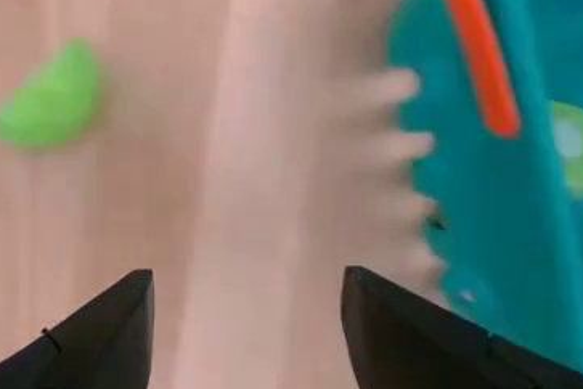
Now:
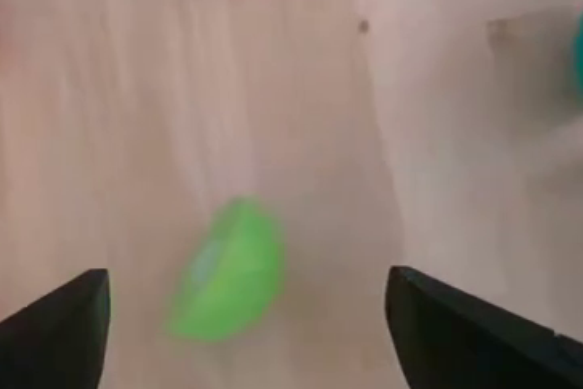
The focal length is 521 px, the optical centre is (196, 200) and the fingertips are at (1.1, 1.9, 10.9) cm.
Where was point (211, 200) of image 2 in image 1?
[61, 34]
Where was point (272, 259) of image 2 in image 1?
[86, 88]
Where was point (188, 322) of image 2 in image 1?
[8, 129]
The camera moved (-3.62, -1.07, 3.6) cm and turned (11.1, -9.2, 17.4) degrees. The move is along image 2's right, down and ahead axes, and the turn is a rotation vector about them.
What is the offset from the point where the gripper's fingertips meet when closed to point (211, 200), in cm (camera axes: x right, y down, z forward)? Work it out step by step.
In image 1: (61, 34)
Lens distortion: small
Corrected for the turn = (61, 34) rotated by (-11.1, 9.2, -17.4) degrees = (124, 174)
Shift in x = 124 - 211 = -87 px
Pixels from centre = 124 - 196 = -72 px
Depth = (focal length * move right - pixels from centre * move ahead) / shift = (521 * (-3.62) - (-72) * 3.6) / (-87) = (-1886.02 - (-259.2)) / (-87) = -1626.82 / (-87) = 18.7 cm
Right of the camera = (x - centre x) * depth / focal length = (211 - 196) * 18.7 / 521 = 0.5 cm
Down from the camera = (y - centre y) * depth / focal length = (200 - 200) * 18.7 / 521 = 0.0 cm
From the fingertips = (right, down, depth) - fingertips = (0.5, 0.0, 18.7) - (1.1, 1.9, 10.9) = (-0.6, -1.9, 7.8) cm
Between the fingers? no
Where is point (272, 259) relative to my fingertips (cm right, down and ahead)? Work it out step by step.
In image 1: (86, 88)
Lens distortion: small
Corrected for the turn = (86, 88) rotated by (-11.1, 9.2, -17.4) degrees = (159, 215)
Shift in x = 159 - 272 = -113 px
Pixels from centre = 159 - 196 = -37 px
Depth = (focal length * move right - pixels from centre * move ahead) / shift = (521 * (-3.62) - (-37) * 3.6) / (-113) = (-1886.02 - (-133.2)) / (-113) = -1752.82 / (-113) = 15.5 cm
Right of the camera = (x - centre x) * depth / focal length = (272 - 196) * 15.5 / 521 = 2.3 cm
Down from the camera = (y - centre y) * depth / focal length = (259 - 200) * 15.5 / 521 = 1.8 cm
From the fingertips = (right, down, depth) - fingertips = (2.3, 1.8, 15.5) - (1.1, 1.9, 10.9) = (1.2, -0.1, 4.6) cm
Between the fingers? no
